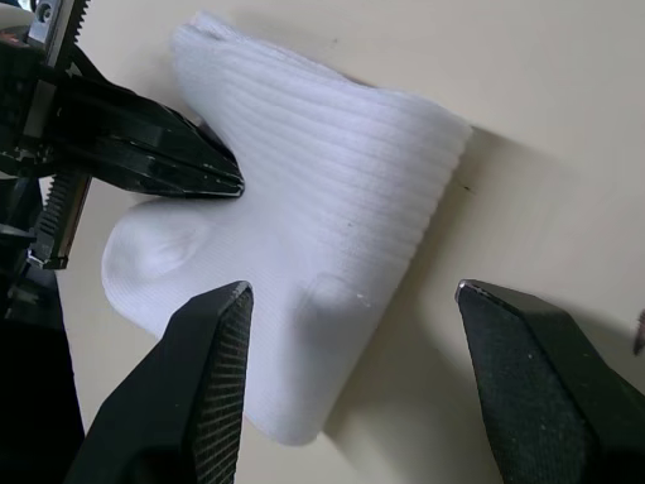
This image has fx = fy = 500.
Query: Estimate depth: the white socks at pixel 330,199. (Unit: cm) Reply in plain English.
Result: The distance between the lens and the white socks at pixel 330,199 is 11.5 cm.
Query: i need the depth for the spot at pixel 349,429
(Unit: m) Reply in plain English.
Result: Relative to the camera, the spot at pixel 349,429 sits at a depth of 0.112 m.
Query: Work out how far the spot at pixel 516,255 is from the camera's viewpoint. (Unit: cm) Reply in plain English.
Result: The spot at pixel 516,255 lies at roughly 9.7 cm from the camera.
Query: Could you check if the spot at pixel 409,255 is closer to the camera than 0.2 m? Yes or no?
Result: Yes
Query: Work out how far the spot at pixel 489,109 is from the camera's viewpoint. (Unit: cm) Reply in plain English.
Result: Relative to the camera, the spot at pixel 489,109 sits at a depth of 11.0 cm.
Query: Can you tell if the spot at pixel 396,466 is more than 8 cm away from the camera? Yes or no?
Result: Yes
